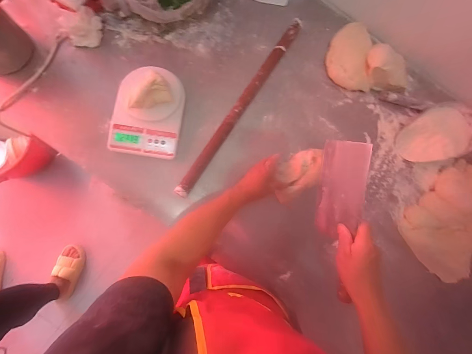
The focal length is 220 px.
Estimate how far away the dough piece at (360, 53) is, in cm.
59.1
